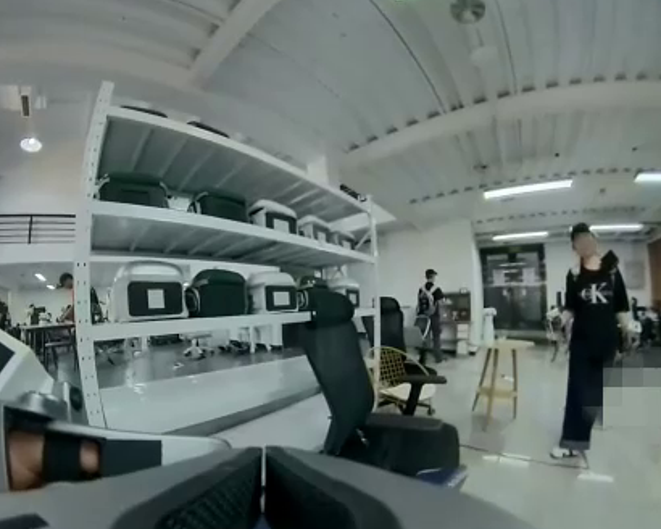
> Give me the depth of the point at <160, 287>.
About 0.84 m.
> Estimate how far from the lens the point at <392, 168> is.
About 3.44 m.
> Can you tell how far the point at <478, 378> is from the camera?
About 3.03 m.
> please estimate depth for the point at <457, 147>
About 2.95 m.
> Estimate depth: the point at <250, 339>.
About 4.10 m.
> How far from the camera would you say the point at <315, 192> is?
About 1.72 m.
> Depth reading at the point at <282, 354>?
About 3.80 m.
